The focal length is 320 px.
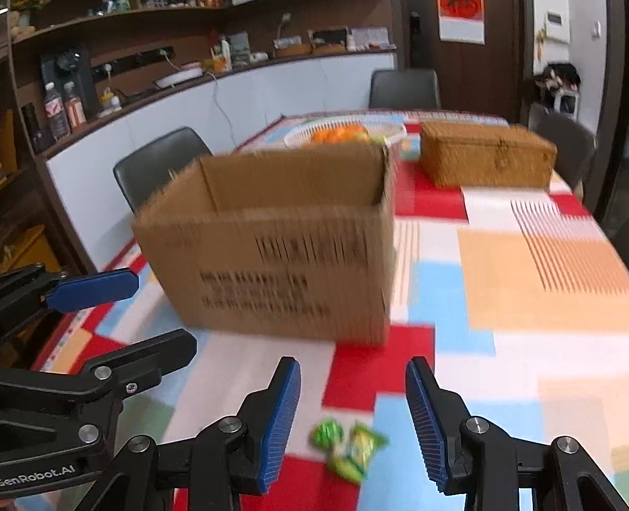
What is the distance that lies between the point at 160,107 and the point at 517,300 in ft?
4.752

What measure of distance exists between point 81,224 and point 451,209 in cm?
112.5

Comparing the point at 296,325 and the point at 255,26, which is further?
the point at 255,26

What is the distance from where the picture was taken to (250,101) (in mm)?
1848

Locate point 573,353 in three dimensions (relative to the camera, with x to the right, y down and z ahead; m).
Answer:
(0.260, 0.096, 0.230)

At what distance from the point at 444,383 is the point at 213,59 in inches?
80.02

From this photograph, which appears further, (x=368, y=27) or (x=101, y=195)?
(x=368, y=27)

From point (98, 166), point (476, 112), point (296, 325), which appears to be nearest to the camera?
point (296, 325)

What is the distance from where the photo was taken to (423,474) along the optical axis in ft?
0.612

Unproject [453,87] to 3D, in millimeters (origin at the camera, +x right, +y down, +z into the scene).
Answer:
(1003, -1304, 2003)

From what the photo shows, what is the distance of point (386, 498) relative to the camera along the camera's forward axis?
0.583ft

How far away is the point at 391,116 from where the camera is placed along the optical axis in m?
1.029

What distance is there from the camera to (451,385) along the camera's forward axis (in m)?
0.244

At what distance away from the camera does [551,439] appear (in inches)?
6.86

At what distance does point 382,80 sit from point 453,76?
85.5 centimetres

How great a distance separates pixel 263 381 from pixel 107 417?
21.3 cm

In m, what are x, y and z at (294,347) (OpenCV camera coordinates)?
(-0.022, 0.092, 0.311)

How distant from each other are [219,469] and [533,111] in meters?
2.506

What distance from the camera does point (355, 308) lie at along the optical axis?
260 mm

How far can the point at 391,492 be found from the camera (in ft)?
0.593

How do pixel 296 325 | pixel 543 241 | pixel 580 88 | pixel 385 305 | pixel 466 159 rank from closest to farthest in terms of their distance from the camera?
pixel 385 305 < pixel 296 325 < pixel 543 241 < pixel 466 159 < pixel 580 88

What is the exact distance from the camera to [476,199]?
1.606 feet

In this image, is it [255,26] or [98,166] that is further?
[255,26]
